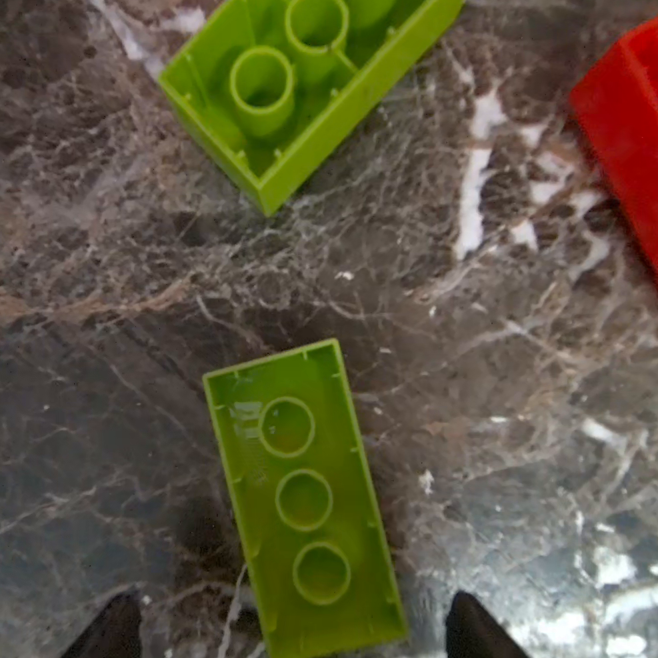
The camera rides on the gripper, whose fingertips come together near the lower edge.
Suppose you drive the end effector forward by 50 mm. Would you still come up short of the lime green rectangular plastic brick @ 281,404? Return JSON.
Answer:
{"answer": false}
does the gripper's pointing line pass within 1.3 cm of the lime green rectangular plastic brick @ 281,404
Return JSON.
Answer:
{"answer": false}
